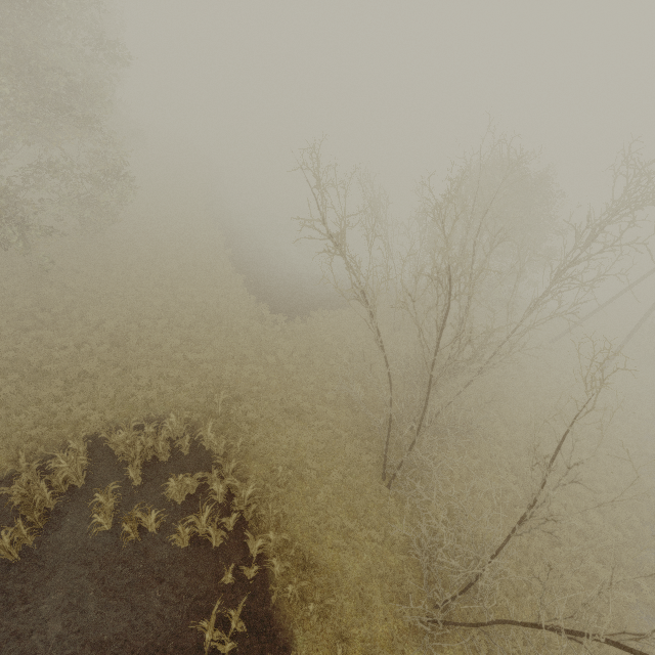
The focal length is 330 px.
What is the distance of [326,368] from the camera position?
18172 millimetres

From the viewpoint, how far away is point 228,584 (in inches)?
401

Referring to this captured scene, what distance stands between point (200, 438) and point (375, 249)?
88.9ft

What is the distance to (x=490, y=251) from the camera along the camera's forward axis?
1139cm

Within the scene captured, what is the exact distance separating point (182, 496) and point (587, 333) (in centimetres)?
3253

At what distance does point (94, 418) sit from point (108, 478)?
267 centimetres

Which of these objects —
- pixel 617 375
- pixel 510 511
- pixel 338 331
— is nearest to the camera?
pixel 510 511

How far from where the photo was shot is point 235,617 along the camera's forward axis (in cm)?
882

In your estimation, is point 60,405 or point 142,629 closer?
point 142,629

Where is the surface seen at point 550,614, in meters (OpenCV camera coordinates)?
(7.61, 9.82, 11.20)

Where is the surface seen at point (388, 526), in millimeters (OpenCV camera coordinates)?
(2279, 7450, 12258)

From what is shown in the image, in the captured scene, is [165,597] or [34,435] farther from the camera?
[34,435]

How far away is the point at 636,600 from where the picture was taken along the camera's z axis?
39.5 feet

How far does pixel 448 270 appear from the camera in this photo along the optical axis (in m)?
8.30

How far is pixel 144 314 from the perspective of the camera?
63.0 feet

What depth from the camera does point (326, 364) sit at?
62.0 feet

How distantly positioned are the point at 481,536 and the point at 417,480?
2.94 metres

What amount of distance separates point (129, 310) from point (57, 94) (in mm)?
10659

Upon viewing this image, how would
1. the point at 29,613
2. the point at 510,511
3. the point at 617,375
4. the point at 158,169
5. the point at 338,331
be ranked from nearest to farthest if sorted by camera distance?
the point at 29,613 → the point at 510,511 → the point at 338,331 → the point at 617,375 → the point at 158,169

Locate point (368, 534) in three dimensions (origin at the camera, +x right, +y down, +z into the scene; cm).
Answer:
(153, 767, 1212)

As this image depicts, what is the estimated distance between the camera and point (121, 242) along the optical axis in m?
25.0

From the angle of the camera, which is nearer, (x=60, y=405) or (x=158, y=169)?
(x=60, y=405)
